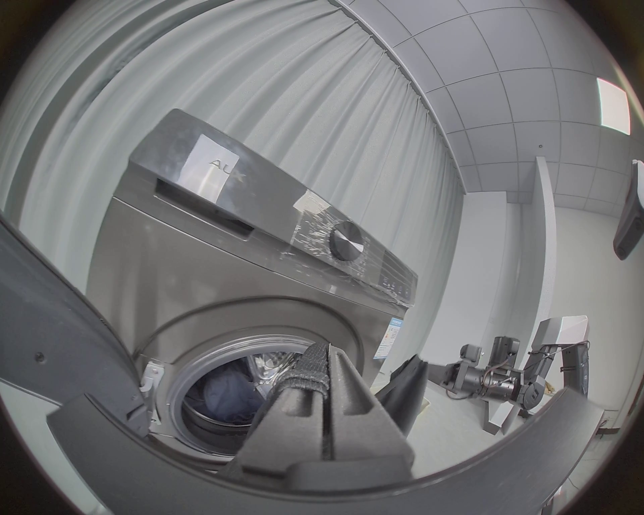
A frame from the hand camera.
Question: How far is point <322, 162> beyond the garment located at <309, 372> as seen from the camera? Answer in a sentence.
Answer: My estimate is 0.768 m.

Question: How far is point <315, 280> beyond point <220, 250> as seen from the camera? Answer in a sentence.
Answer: My estimate is 0.069 m.

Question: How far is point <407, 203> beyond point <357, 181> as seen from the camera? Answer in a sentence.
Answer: My estimate is 0.321 m.

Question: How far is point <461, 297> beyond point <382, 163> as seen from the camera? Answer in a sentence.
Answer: My estimate is 0.816 m.

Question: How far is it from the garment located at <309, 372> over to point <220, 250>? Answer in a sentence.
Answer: The distance is about 0.168 m.

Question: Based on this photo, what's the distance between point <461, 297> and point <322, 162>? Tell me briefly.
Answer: Looks like 2.385 m.

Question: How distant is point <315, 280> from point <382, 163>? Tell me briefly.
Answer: 1.163 m or so.

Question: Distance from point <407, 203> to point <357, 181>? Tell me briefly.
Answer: Just about 0.577 m.

